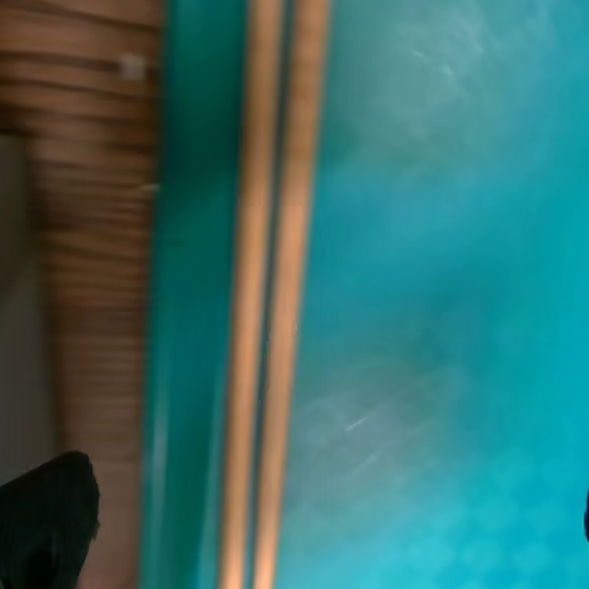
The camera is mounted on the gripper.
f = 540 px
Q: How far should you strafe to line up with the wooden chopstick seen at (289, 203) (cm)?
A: 1.3 centimetres to the left
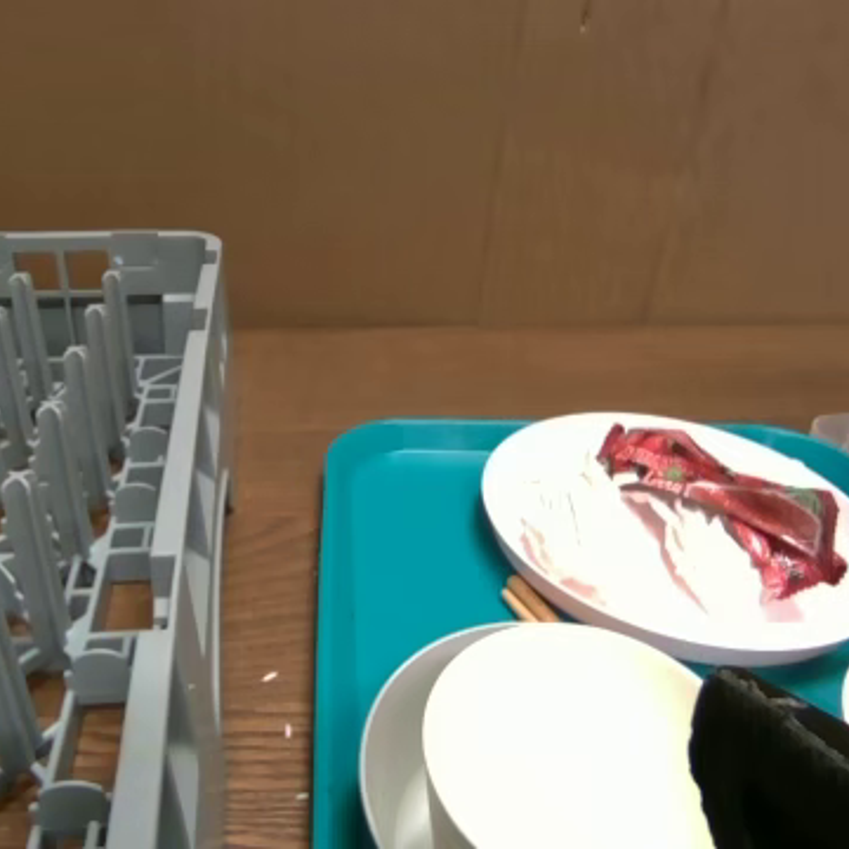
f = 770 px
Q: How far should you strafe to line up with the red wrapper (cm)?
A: 20.0 centimetres to the right
